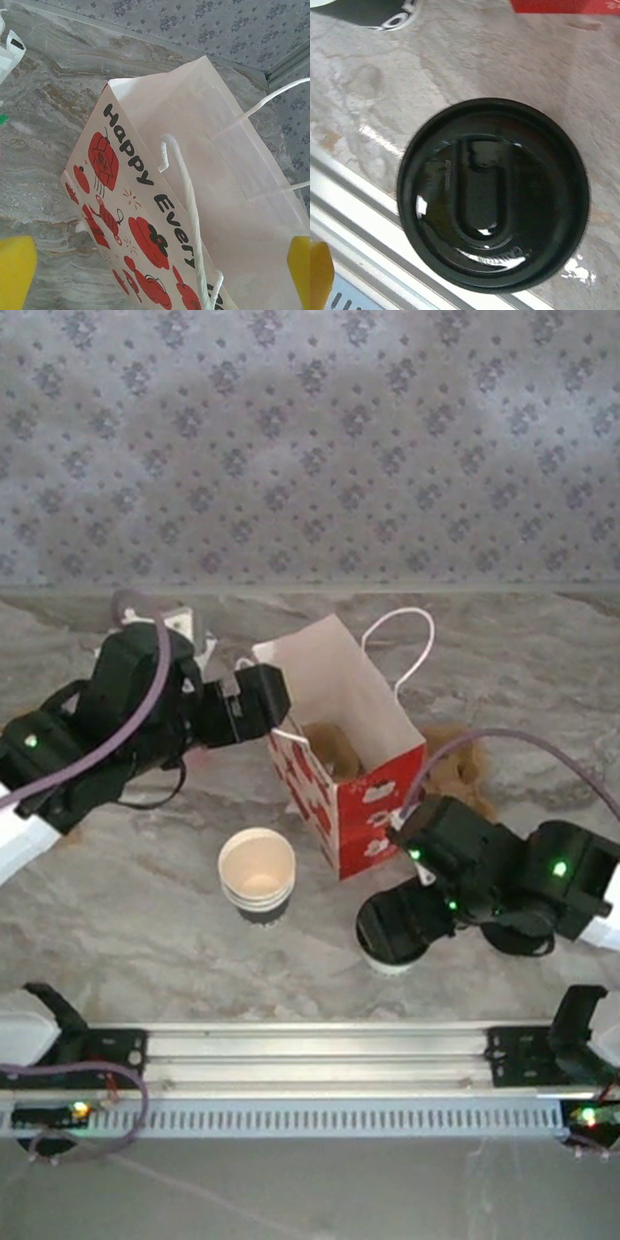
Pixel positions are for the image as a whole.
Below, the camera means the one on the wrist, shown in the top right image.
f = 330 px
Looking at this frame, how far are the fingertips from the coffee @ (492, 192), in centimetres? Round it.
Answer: About 4 centimetres straight-line.
